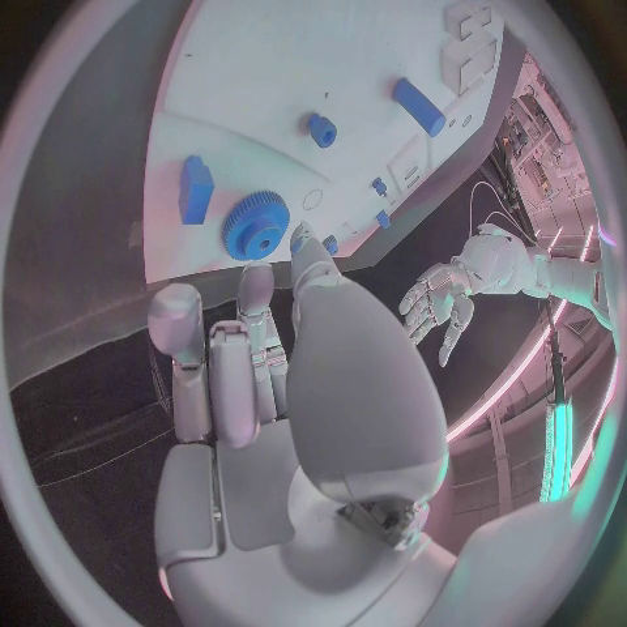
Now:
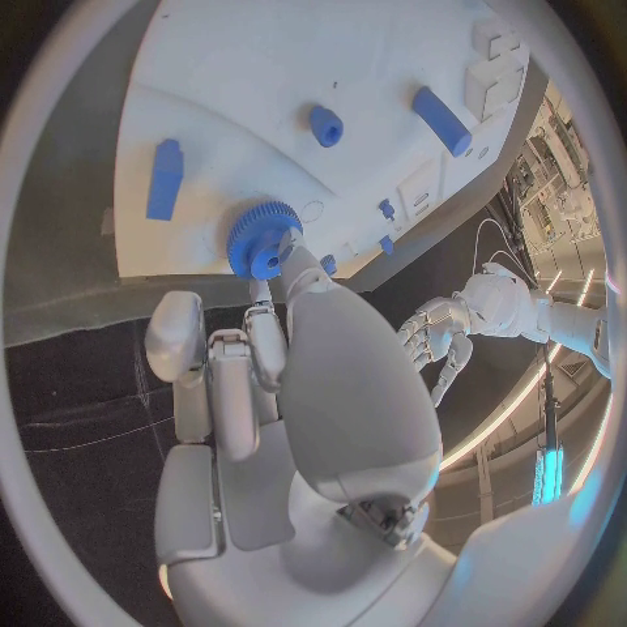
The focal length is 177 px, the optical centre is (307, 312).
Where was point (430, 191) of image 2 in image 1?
[419, 163]
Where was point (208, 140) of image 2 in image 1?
[226, 153]
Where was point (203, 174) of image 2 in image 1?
[222, 182]
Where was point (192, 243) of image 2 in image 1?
[212, 243]
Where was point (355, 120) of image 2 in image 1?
[346, 119]
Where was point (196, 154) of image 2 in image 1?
[216, 166]
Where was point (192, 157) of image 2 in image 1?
[213, 169]
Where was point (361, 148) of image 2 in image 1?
[352, 140]
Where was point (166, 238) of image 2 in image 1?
[189, 241]
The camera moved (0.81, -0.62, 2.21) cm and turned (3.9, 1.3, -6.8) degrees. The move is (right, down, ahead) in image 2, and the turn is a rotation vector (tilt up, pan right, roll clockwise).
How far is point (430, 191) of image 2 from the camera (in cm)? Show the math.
Match in image 1: (419, 163)
Lens distortion: too large to triangulate
Depth ≈ 19.0 cm
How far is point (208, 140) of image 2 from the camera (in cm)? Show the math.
Match in image 1: (226, 153)
Lens distortion: too large to triangulate
Depth ≈ 6.2 cm
